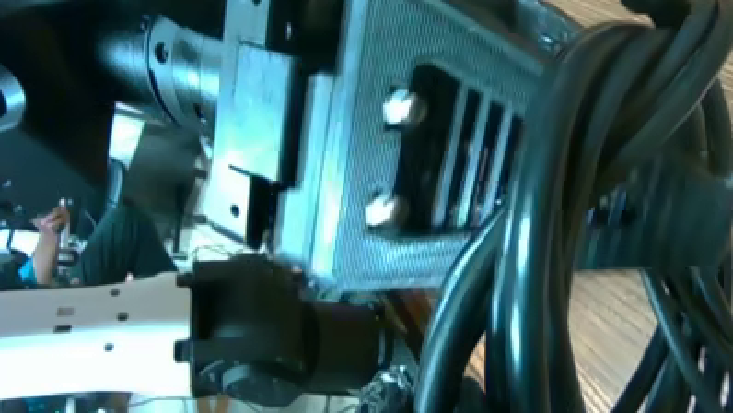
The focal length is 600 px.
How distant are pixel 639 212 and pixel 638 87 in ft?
0.078

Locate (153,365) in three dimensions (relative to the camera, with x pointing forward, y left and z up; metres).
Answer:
(0.378, 0.125, -0.094)

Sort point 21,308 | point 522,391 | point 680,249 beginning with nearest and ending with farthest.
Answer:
point 522,391 < point 680,249 < point 21,308

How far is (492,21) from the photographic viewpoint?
0.346 feet

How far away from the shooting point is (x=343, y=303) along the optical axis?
17.72 inches

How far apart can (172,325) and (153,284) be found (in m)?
0.032

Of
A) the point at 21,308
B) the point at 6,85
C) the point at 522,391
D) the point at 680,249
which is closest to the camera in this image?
the point at 522,391

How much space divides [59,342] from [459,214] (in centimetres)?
32.6

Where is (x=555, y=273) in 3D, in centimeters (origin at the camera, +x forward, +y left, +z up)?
(8.1, -2.6, -0.9)

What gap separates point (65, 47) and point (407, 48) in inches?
4.94

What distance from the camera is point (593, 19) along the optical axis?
374 millimetres

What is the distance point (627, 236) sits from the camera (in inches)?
4.16

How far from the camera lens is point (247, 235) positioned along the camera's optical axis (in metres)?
0.132

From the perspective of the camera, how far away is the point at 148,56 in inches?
6.89

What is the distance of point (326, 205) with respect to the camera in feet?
0.394

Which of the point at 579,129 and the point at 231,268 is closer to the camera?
the point at 579,129

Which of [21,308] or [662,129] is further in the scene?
[21,308]

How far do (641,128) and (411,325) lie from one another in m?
0.375

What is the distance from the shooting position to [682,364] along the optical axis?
12.0 centimetres

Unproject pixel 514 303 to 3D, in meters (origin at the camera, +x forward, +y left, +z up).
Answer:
(0.080, -0.020, -0.013)

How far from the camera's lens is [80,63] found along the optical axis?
19.0cm
